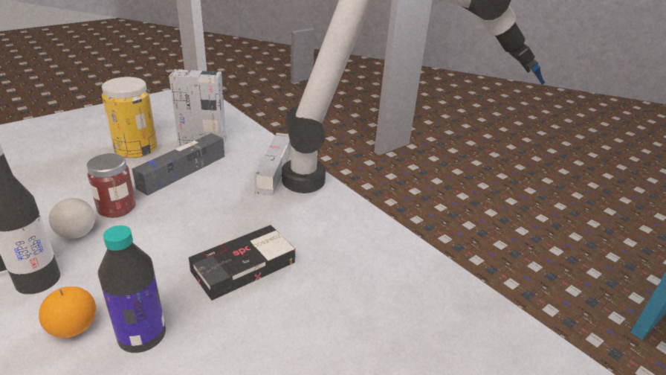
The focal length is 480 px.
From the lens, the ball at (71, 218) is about 75.7 cm away.
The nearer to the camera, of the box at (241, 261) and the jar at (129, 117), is the box.
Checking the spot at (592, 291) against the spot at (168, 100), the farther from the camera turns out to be the spot at (592, 291).
